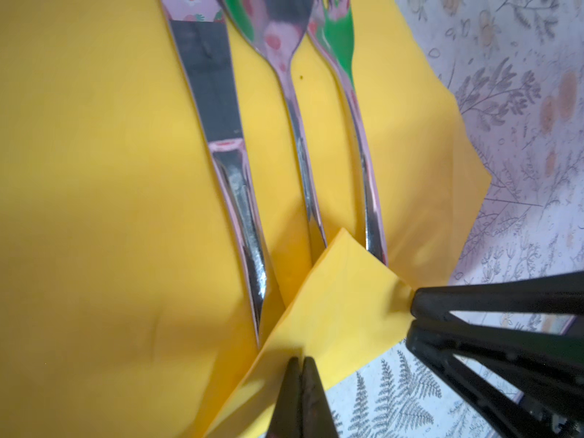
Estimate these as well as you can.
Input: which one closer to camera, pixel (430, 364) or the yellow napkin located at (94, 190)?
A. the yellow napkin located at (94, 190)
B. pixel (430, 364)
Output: A. the yellow napkin located at (94, 190)
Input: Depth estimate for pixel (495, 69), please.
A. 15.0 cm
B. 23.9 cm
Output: A. 15.0 cm
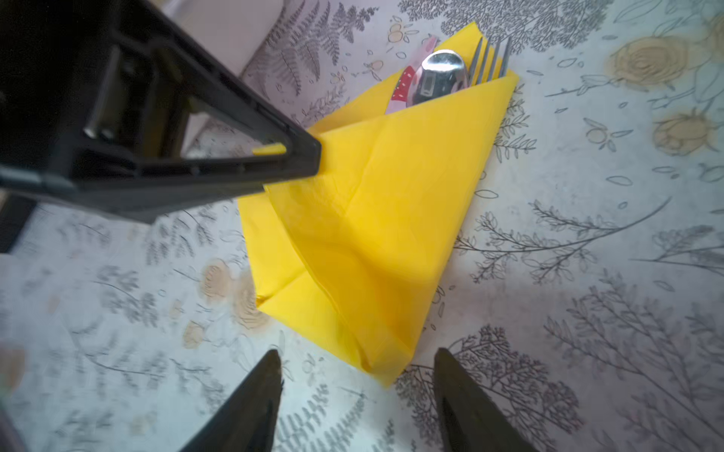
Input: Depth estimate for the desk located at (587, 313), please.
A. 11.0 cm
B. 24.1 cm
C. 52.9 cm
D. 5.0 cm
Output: A. 11.0 cm
